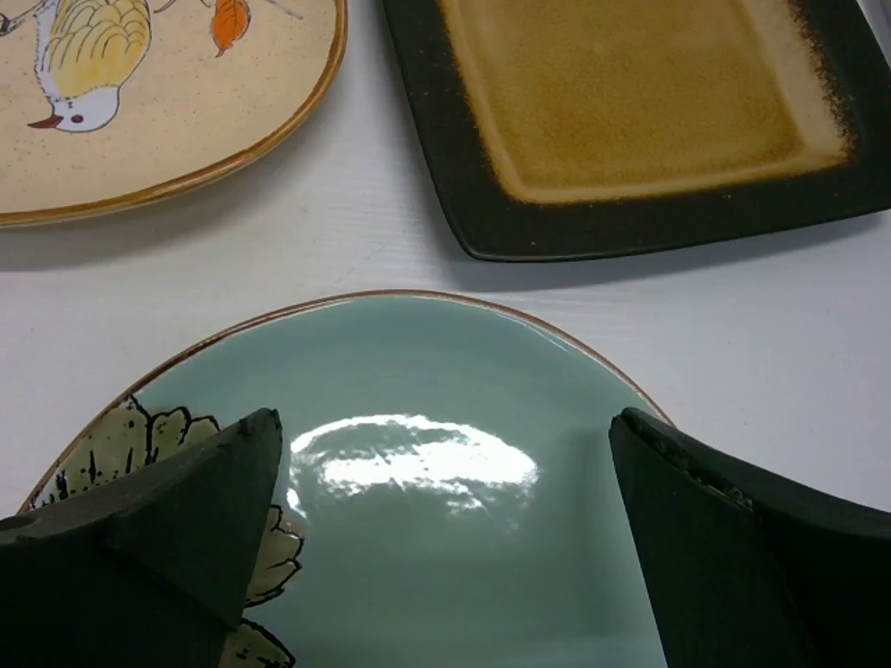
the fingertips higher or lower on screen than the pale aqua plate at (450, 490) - higher
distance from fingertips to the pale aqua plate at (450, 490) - 2.7 cm
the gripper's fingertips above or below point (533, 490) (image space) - above
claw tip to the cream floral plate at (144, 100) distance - 16.2 cm
